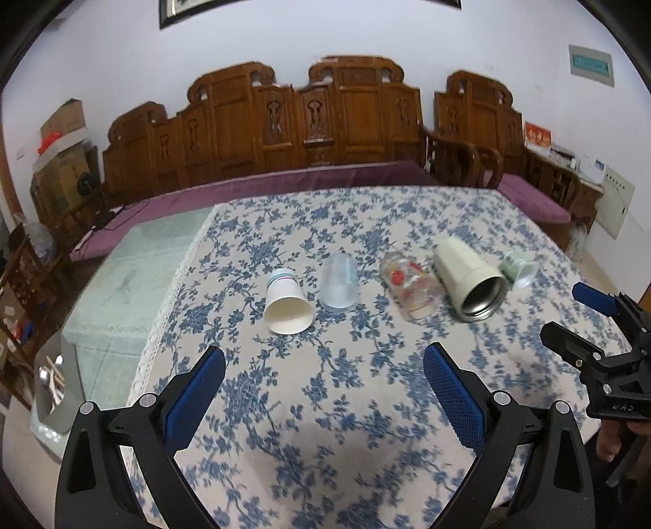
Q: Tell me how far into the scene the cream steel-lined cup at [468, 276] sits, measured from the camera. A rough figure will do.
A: About 0.31 metres.
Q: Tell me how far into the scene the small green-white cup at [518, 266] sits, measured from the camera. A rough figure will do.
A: About 0.36 metres.
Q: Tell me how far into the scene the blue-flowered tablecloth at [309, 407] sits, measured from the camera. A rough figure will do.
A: About 0.27 metres.
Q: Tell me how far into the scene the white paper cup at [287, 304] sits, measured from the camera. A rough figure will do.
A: About 0.33 metres.
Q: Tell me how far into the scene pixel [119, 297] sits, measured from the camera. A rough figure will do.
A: About 0.45 metres.
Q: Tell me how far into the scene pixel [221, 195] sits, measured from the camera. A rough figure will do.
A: About 1.09 metres.
